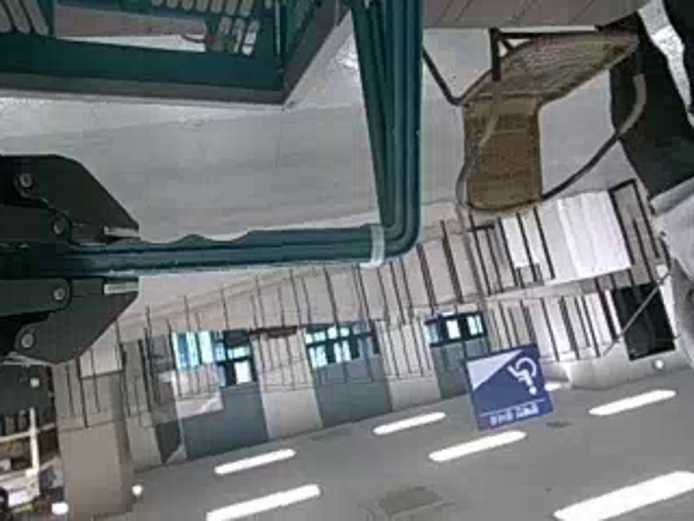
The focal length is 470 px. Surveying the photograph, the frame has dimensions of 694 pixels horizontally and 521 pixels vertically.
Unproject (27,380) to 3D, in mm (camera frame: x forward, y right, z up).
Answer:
(3474, -2454, -925)

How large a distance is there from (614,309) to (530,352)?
2.55 meters

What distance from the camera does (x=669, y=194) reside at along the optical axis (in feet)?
4.87

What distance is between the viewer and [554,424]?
5023mm

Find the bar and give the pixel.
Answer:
(256, 246)

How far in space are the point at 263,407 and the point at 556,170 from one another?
5.02 m

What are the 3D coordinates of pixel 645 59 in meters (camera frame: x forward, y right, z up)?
(1.524, 0.941, 0.637)

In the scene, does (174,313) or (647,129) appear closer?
(647,129)

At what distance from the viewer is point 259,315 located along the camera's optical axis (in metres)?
4.39

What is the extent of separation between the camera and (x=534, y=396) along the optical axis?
11.492ft

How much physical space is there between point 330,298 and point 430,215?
1.21 meters

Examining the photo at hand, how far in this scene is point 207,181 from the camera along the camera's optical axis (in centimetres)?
286.8

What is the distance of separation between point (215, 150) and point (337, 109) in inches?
27.76

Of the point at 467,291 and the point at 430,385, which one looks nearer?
the point at 467,291

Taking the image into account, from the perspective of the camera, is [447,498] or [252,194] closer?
[252,194]

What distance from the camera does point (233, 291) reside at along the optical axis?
431.9cm

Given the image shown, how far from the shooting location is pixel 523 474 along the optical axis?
4.04m

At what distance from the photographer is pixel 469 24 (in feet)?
1.85
